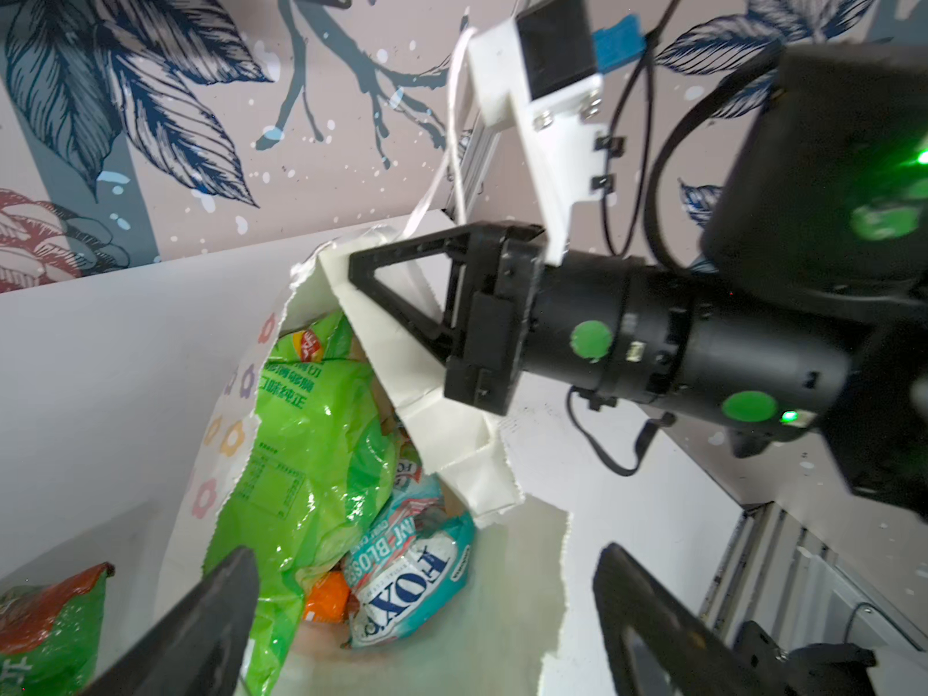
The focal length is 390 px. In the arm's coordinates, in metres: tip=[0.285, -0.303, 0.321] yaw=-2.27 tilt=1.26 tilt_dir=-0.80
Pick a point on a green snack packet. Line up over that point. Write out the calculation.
Green snack packet: pixel (312, 491)
Spot straight below the gripper: below the image
Offset right in the image: about -0.026 m
Offset up in the image: about 0.071 m
Image right, in the arm's axes = (cos(yaw), sin(yaw)) = (cos(-2.27), sin(-2.27)) = (-0.644, -0.765)
Image up, in the arm's axes = (-sin(yaw), cos(yaw)) = (0.765, -0.644)
Move = offset right * image right + offset up * image up = -0.026 * (-0.644, -0.765) + 0.071 * (0.765, -0.644) = (0.071, -0.026) m
Goal = tip + move = (0.285, -0.303) + (0.071, -0.026) = (0.356, -0.329) m
Length of the move = sqrt(0.071^2 + (-0.026)^2) = 0.076 m
Lined up already (within 0.02 m)? 0.076 >= 0.02, so no
